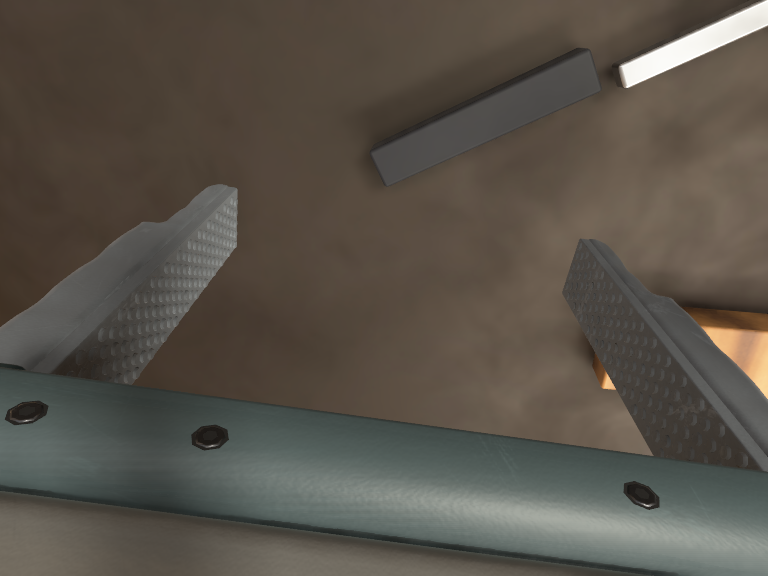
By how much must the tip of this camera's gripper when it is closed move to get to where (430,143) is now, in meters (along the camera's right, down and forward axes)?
(0.016, -0.058, 0.077)

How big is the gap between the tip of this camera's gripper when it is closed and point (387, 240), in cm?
12.9

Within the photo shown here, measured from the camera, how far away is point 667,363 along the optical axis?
0.133 m

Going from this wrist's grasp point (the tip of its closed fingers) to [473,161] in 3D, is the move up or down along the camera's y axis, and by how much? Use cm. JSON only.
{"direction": "up", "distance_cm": 5.5}

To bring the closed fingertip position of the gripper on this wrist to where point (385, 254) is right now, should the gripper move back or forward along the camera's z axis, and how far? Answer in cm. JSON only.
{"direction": "forward", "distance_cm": 13.3}

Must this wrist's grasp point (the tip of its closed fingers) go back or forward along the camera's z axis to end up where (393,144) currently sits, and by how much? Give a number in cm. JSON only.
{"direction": "forward", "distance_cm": 7.9}

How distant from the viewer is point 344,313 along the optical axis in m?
0.362

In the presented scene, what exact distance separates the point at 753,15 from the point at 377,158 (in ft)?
0.617

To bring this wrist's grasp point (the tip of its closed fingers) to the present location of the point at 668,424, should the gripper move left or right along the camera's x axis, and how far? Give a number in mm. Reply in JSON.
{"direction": "right", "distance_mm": 60}

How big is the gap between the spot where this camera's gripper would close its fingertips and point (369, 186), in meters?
0.124

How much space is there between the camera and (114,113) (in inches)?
12.60

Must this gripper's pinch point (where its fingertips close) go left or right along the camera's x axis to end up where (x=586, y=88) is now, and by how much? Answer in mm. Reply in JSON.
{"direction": "right", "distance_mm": 92}

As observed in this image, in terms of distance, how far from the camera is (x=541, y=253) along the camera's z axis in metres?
0.328

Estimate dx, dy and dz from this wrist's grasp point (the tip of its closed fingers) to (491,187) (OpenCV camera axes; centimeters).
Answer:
(5.5, -4.1, 10.7)

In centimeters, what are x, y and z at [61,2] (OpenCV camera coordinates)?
(-17.7, -15.7, 29.7)

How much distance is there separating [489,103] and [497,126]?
12 mm

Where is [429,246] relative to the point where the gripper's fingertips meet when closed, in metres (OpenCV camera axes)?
(0.020, -0.008, 0.127)

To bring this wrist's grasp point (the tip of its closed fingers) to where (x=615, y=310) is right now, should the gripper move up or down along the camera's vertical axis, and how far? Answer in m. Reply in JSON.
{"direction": "down", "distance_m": 0.025}

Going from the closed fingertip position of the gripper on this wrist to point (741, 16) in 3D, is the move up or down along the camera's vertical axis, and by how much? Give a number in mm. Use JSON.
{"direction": "up", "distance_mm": 108}
